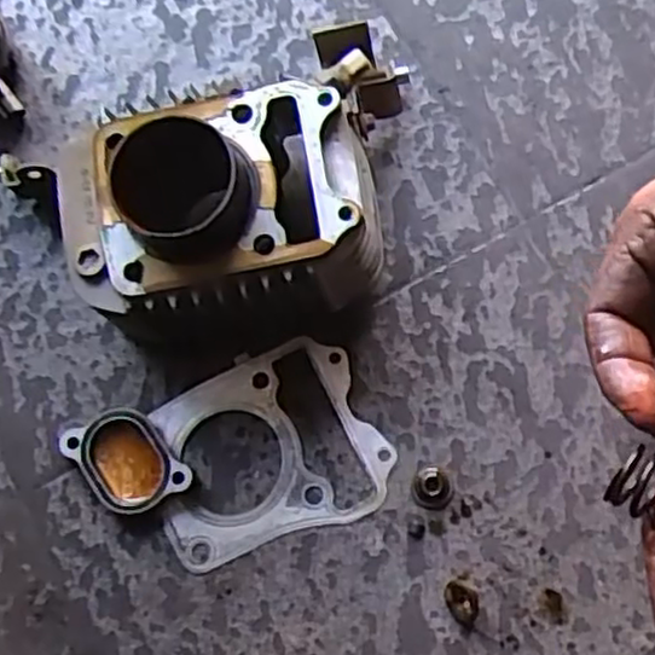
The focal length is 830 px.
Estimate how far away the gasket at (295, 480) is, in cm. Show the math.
Endpoints: (168, 540), (391, 444)
Actual span ≈ 12.5 cm
Span in pixels = √((391 − 168)² + (540 − 444)²) = 243 px
Distance from the camera = focal length × actual span / span in pixels = 830 × 12.5 / 243 = 42.7 cm
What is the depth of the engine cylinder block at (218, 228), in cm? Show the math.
Endpoints: (62, 240), (375, 189)
Actual span ≈ 16.1 cm
Span in pixels = √((375 − 62)² + (240 − 189)²) = 317 px
Distance from the camera = focal length × actual span / span in pixels = 830 × 16.1 / 317 = 42.2 cm
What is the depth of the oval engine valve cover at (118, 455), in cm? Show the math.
Endpoints: (93, 420), (159, 503)
Actual span ≈ 5.4 cm
Span in pixels = √((159 − 93)² + (503 − 420)²) = 106 px
Distance from the camera = focal length × actual span / span in pixels = 830 × 5.4 / 106 = 42.3 cm
